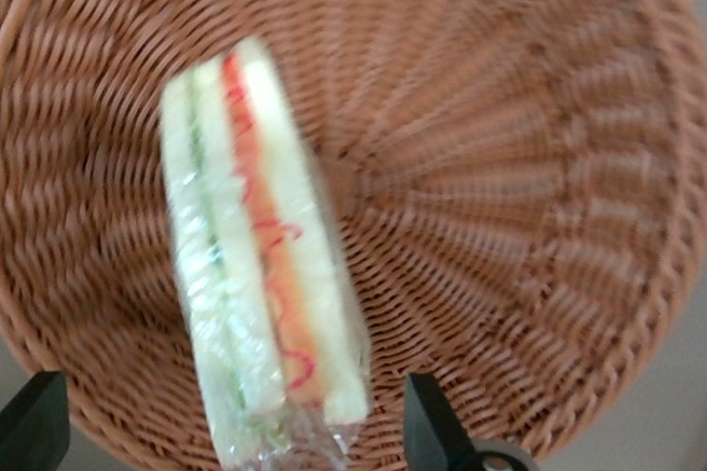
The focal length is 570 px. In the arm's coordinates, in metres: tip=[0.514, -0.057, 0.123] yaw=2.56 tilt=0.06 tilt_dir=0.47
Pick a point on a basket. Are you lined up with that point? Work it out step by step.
Basket: pixel (515, 132)
Where the gripper would land: (240, 379)
Error right in the image: about 0.114 m
Error up in the image: about 0.059 m
Image right, in the arm's axes = (cos(yaw), sin(yaw)) = (cos(2.56), sin(2.56)) = (-0.836, 0.549)
Image up, in the arm's axes = (-sin(yaw), cos(yaw)) = (-0.549, -0.836)
Move = error right * image right + error up * image up = 0.114 * (-0.836, 0.549) + 0.059 * (-0.549, -0.836) = (-0.128, 0.013) m
New position = tip + move = (0.514, -0.057) + (-0.128, 0.013) = (0.386, -0.044) m
Distance to move = sqrt((-0.128)^2 + 0.013^2) = 0.129 m
Lined up (within 0.02 m)? 0.129 >= 0.02, so no
